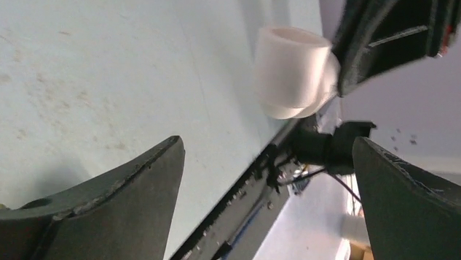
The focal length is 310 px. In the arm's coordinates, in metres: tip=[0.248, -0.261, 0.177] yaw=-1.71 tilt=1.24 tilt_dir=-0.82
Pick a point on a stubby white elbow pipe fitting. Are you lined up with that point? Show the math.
Stubby white elbow pipe fitting: pixel (293, 50)
Spot straight below the gripper: (65, 122)
Gap right in the image ≈ -0.001 m
Gap up in the image ≈ 0.041 m
Image right, in the arm's axes = (cos(yaw), sin(yaw)) = (cos(-1.71), sin(-1.71)) = (-0.139, -0.990)
Image up, in the arm's axes = (-sin(yaw), cos(yaw)) = (0.990, -0.139)
Move = gap right × image right + gap up × image up = -0.001 × (-0.139, -0.990) + 0.041 × (0.990, -0.139) = (0.041, -0.005) m
Goal = tip + move = (0.248, -0.261) + (0.041, -0.005) = (0.289, -0.266) m
Length of the move = √(0.041² + (-0.005)²) = 0.041 m
Lined up (within 0.02 m)? 0.041 ≥ 0.02, so no
